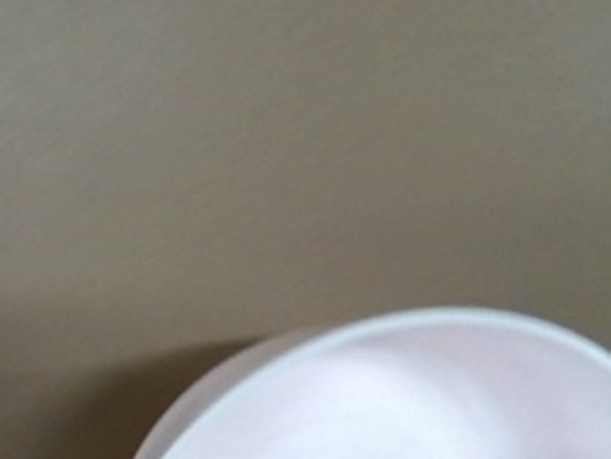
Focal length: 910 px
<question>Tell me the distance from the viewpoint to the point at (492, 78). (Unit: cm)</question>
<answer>22.7 centimeters</answer>
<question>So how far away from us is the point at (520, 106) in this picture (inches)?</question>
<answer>9.1 inches</answer>
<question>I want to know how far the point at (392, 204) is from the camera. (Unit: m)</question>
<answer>0.215 meters</answer>
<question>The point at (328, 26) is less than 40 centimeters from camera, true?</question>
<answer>Yes</answer>
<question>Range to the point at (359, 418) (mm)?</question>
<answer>192 millimeters</answer>
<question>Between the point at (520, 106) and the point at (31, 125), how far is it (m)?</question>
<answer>0.118 meters</answer>
